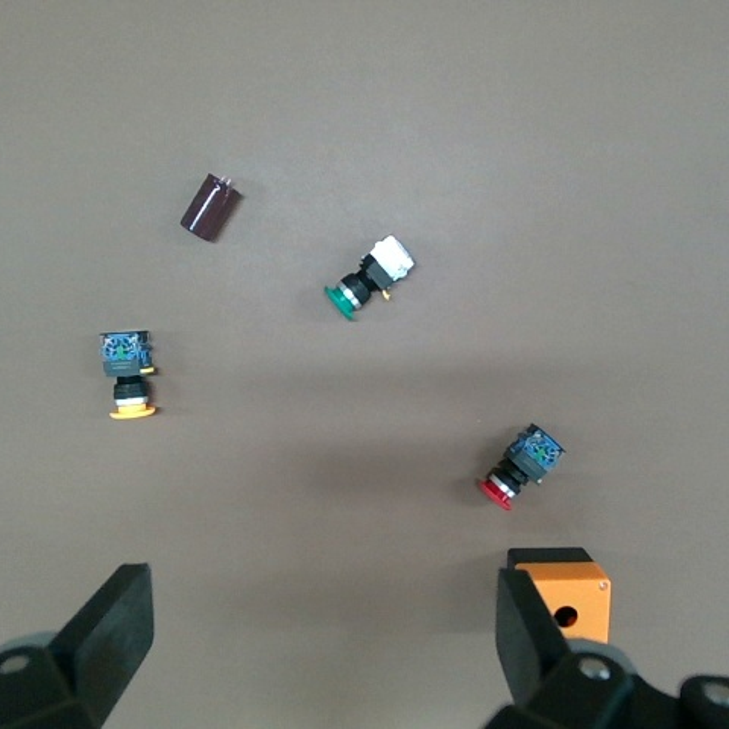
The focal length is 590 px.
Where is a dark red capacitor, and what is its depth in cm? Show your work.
Location: (207, 213)
Edges: (195, 234), (228, 179)
Size in the image = √((228 - 195)² + (234 - 179)²) = 64 px
Real size ≈ 5.4 cm
Depth = focal length · real size / size in the image = 590 · 5.4 / 64 = 49.8 cm
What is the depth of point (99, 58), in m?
0.508
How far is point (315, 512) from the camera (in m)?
0.570
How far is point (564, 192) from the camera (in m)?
0.522
